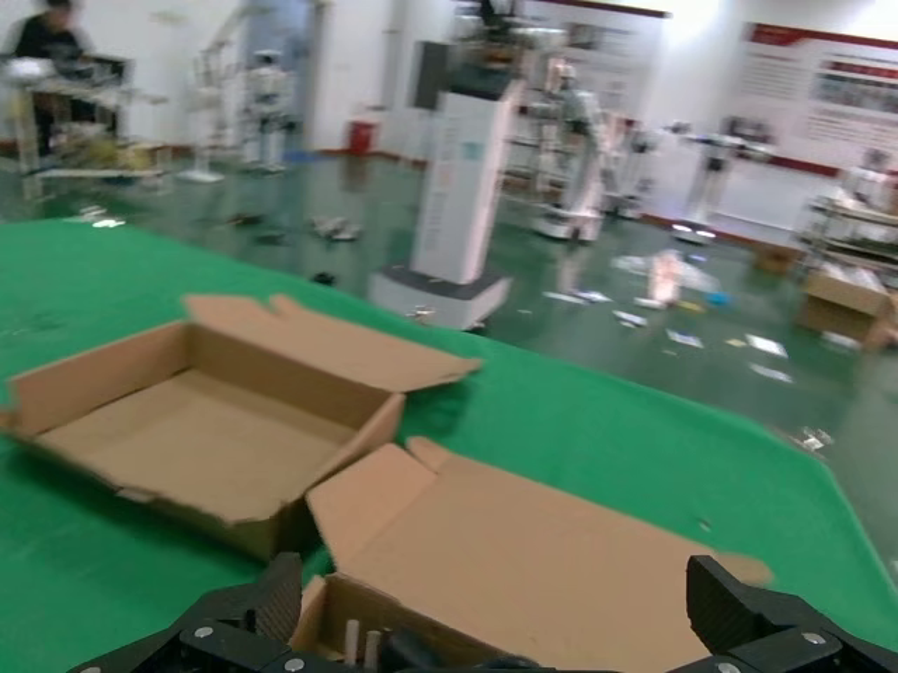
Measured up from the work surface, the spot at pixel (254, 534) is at 3.7 centimetres.
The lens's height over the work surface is 30.6 centimetres.
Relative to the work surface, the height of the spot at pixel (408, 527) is 3.9 centimetres.
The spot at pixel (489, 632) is 5.3 centimetres above the work surface.
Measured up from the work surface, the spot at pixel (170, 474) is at 0.0 centimetres.
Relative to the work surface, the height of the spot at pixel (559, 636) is 4.7 centimetres.
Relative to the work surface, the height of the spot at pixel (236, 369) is 1.7 centimetres.
